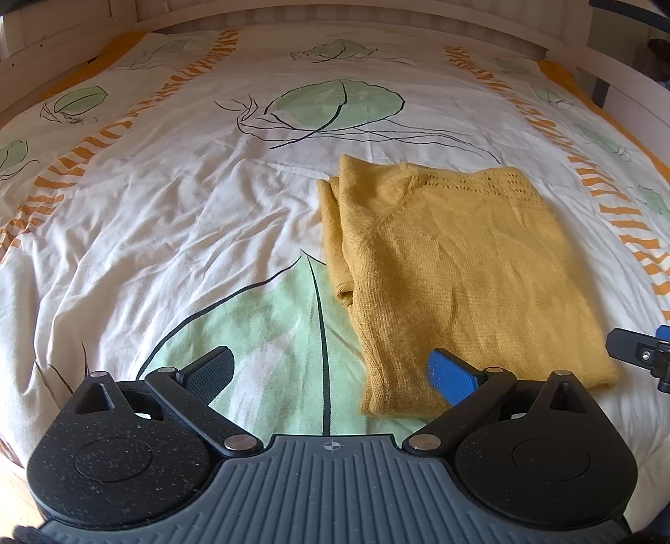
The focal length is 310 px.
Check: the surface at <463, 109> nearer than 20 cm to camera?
no
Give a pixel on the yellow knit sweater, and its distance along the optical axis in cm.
<461, 268>, 19 cm
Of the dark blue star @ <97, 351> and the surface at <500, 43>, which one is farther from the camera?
I can't tell, because I don't see any dark blue star.
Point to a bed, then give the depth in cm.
<167, 218>, 27 cm
